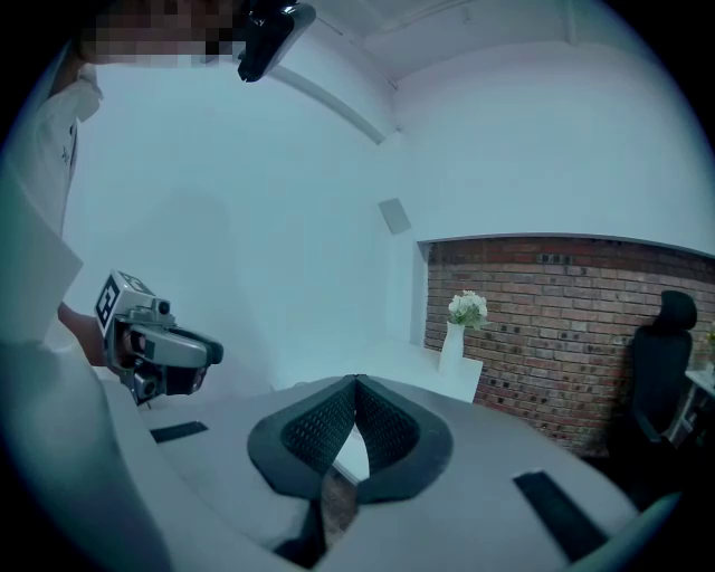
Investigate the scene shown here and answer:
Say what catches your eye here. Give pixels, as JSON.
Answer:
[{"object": "brick wall", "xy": [559, 325]}]

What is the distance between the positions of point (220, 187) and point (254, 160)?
16.2 cm

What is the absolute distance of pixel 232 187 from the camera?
43.1cm

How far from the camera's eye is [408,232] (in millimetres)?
1009

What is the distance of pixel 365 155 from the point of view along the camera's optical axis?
0.88 m

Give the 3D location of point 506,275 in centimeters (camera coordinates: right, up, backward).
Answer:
(86.5, 5.9, -78.1)

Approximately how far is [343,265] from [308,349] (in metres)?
0.42

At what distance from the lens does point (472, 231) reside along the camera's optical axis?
80.3 centimetres

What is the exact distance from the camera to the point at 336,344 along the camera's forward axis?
2.630 feet

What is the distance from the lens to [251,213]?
0.49 metres

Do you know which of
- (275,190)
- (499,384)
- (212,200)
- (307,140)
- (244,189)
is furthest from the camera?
(499,384)

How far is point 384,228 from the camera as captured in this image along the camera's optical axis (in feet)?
3.39

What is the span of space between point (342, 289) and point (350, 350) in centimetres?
33.2

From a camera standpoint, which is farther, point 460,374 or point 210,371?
point 460,374

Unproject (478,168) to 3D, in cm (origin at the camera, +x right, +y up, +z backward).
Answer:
(71.7, 69.2, -74.0)

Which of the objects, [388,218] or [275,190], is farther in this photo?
[388,218]

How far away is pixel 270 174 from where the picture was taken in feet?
1.70

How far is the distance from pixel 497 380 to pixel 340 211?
1.34 metres
